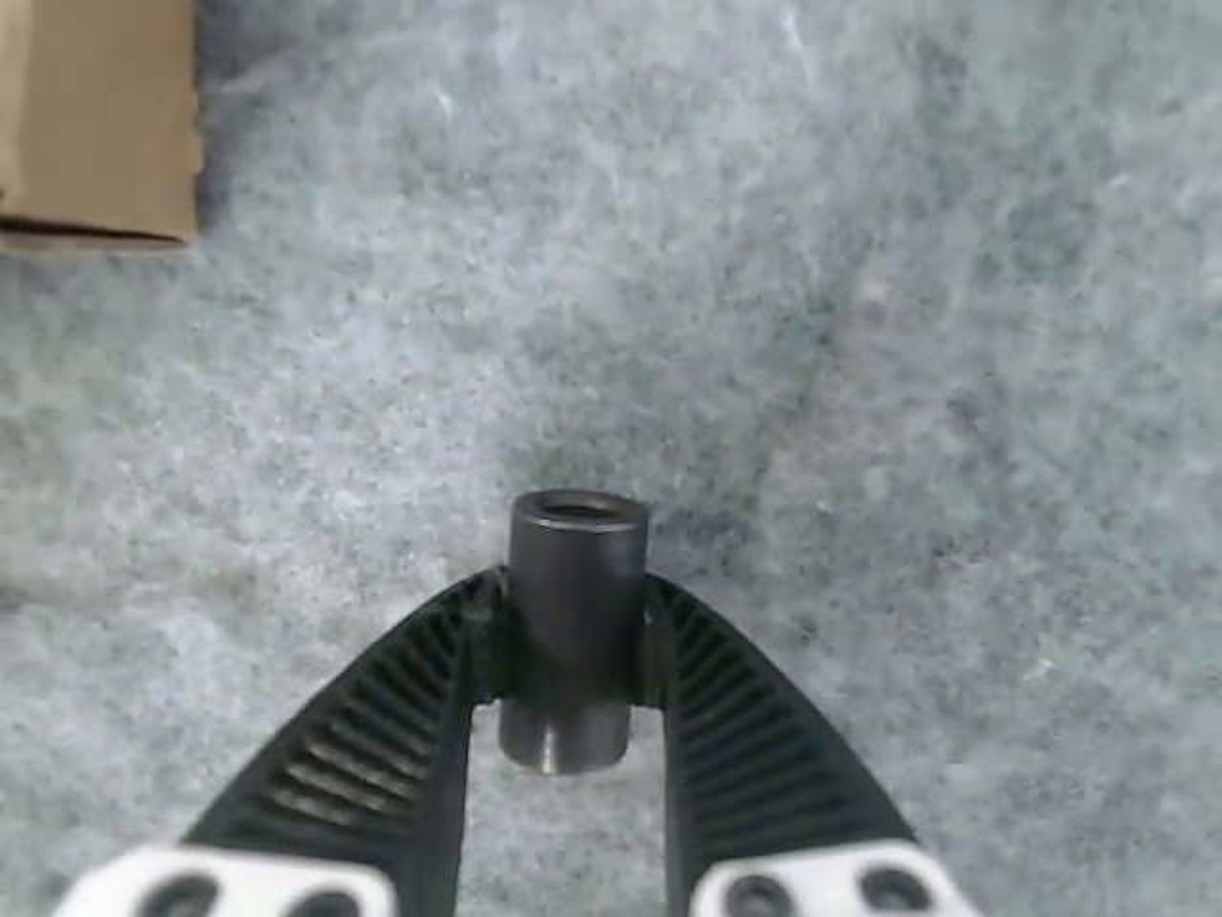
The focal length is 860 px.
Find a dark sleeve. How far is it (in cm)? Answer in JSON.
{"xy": [575, 554], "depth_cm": 11.1}
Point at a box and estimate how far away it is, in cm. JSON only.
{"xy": [86, 115], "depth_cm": 10.2}
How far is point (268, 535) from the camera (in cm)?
13.4
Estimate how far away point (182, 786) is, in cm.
14.2
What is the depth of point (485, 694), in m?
0.111
